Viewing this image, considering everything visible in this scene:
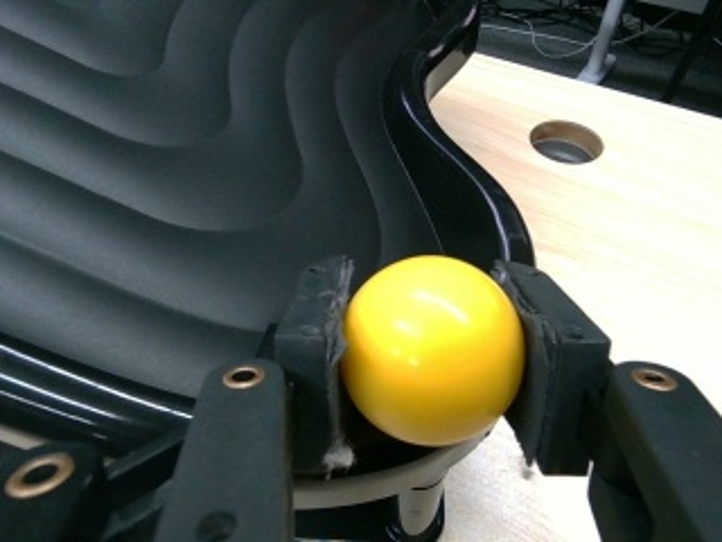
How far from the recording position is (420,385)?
0.08 m

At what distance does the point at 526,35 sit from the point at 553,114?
5.269 ft

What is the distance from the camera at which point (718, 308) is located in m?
0.24

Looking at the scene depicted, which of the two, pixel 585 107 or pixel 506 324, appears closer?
pixel 506 324

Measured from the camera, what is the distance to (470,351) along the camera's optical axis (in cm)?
7.8

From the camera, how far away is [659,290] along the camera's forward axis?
251 millimetres

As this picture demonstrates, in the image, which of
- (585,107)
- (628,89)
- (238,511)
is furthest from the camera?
(628,89)

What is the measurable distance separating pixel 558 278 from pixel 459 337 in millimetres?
201

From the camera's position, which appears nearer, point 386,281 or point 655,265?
point 386,281

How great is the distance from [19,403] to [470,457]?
17.0 centimetres

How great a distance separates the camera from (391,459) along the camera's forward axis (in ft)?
0.29

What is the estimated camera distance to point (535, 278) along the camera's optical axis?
0.314ft

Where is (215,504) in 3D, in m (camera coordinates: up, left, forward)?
(-0.023, 0.014, 0.049)

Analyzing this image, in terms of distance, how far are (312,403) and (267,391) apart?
10 millimetres

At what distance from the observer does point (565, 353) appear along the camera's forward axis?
0.238 feet

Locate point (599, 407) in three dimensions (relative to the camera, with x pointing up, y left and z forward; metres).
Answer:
(-0.020, -0.036, 0.072)

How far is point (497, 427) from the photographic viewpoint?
0.21 metres

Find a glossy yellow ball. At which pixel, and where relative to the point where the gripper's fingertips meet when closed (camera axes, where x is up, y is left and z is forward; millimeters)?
[432, 346], offset (-6, 2, -34)
